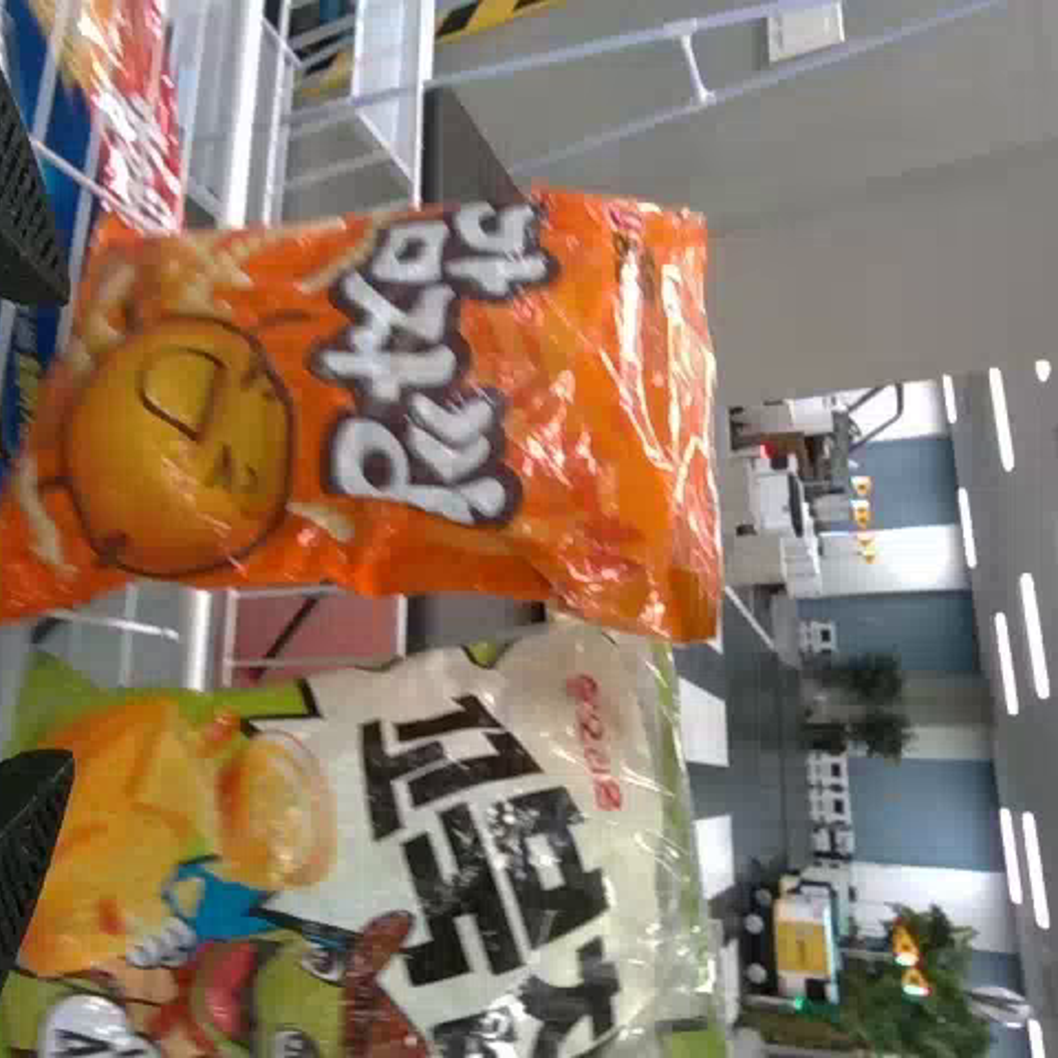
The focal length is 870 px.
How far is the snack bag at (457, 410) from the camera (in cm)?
26.7
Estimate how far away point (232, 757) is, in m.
0.247
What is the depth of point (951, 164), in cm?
131.8
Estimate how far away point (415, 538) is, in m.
0.244
